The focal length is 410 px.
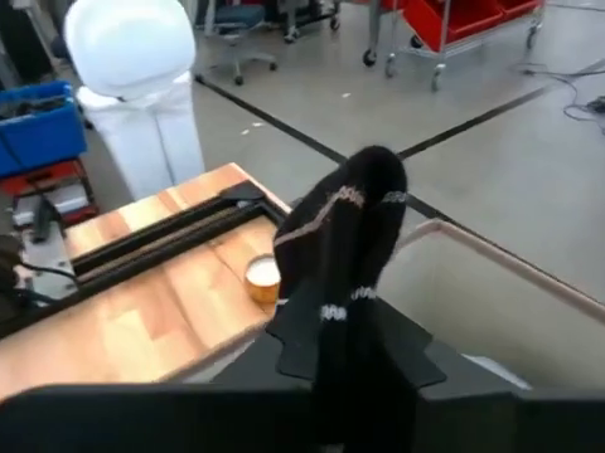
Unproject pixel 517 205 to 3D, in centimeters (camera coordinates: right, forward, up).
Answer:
(89.9, 171.9, 8.7)

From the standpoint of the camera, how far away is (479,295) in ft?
0.902

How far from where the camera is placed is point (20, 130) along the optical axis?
159.8 cm

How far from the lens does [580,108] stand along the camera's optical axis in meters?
2.310

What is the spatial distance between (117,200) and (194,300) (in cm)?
166.1

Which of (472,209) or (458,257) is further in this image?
(472,209)

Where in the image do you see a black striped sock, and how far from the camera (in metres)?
(338,264), 0.081 metres

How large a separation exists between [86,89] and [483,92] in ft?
7.405

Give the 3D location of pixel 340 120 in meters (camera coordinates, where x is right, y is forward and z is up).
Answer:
(0.232, 2.499, 0.647)

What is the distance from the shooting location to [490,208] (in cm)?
172.2

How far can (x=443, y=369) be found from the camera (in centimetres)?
6.3

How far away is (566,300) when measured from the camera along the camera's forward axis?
23.2 centimetres

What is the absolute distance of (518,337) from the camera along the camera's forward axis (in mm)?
260

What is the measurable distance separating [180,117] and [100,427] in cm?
179.5

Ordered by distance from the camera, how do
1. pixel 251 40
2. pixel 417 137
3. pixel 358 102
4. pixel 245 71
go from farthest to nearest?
pixel 251 40 > pixel 245 71 > pixel 358 102 > pixel 417 137

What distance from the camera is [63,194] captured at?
1.844 meters

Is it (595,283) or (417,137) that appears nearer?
(595,283)

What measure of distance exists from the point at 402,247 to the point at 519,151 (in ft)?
6.796
